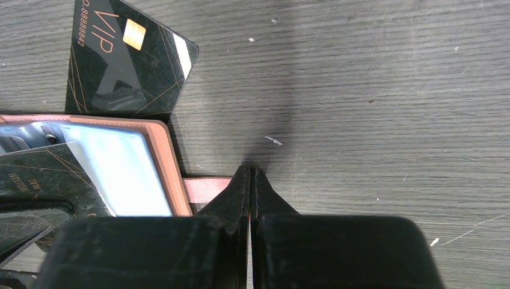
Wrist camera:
<question>If the salmon-tan folding leather-look wallet were slid sideways to the farther side edge of the photo, which edge would it reach, right or left?</question>
<answer>right</answer>
<question>If the photo were mistakenly rotated 180 degrees and then flipped top-to-bottom, which side of centre would the salmon-tan folding leather-look wallet be on, left or right?</question>
<answer>right</answer>
<question>If you rotated this photo by 180 degrees, would the salmon-tan folding leather-look wallet be the lower of the two, compared with the thin credit card at (132,60)?</question>
<answer>no</answer>
